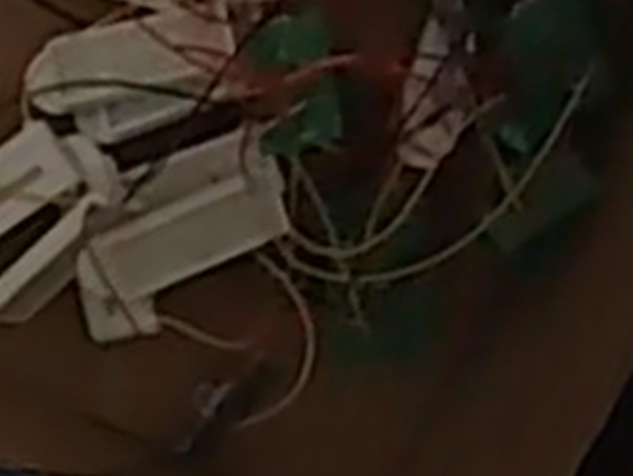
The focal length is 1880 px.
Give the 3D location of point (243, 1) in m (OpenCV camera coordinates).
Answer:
(-0.020, -0.066, 0.528)

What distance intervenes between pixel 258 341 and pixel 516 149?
92 millimetres

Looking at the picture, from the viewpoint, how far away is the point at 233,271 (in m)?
0.53

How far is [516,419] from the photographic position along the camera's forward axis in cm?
52.7

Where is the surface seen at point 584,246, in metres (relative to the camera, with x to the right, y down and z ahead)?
(0.076, 0.003, 0.541)

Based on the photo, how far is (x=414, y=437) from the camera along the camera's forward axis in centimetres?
57.0

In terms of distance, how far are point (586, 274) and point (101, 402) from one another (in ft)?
0.46

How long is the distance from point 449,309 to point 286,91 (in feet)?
0.32

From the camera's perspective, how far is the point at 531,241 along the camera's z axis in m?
0.56

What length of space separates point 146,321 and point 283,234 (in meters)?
0.04

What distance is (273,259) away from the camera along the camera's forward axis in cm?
52.6

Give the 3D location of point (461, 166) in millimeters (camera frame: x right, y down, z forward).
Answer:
(41, -20, 543)

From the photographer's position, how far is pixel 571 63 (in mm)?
544

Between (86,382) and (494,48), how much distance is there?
0.15 metres

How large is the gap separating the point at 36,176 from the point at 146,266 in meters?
0.04

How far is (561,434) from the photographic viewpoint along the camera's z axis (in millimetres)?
516

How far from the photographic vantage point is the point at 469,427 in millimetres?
539

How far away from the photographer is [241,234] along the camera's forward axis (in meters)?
0.52
